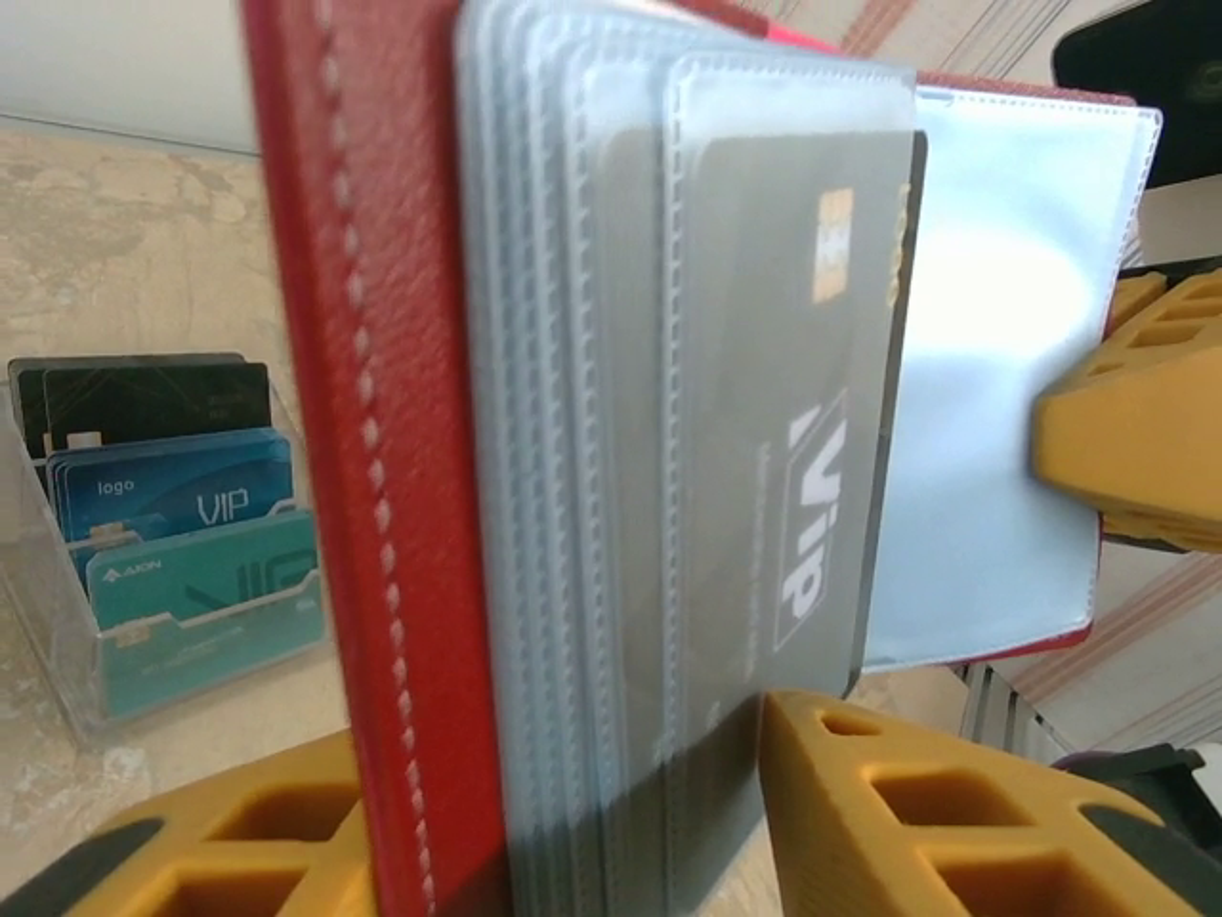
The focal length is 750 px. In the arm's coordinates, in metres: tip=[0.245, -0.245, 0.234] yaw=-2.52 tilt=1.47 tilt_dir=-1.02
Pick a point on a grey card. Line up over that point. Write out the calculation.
Grey card: at (793, 440)
Going straight down, the gripper lands at: (609, 725)
Error right in the picture ~ -0.002 m
Error up in the picture ~ 0.011 m
Picture right, in the arm's axes = (cos(yaw), sin(yaw)) = (cos(-2.52), sin(-2.52)) = (-0.813, -0.582)
Picture up, in the arm's axes = (-sin(yaw), cos(yaw)) = (0.582, -0.813)
Move = error right * picture right + error up * picture up = -0.002 * (-0.813, -0.582) + 0.011 * (0.582, -0.813) = (0.008, -0.008) m
Target = tip + move = (0.245, -0.245) + (0.008, -0.008) = (0.253, -0.253) m
Length of the move = sqrt(0.008**2 + (-0.008)**2) = 0.011 m
Lined up to begin with (within 0.02 m)? 0.011 < 0.02, so yes
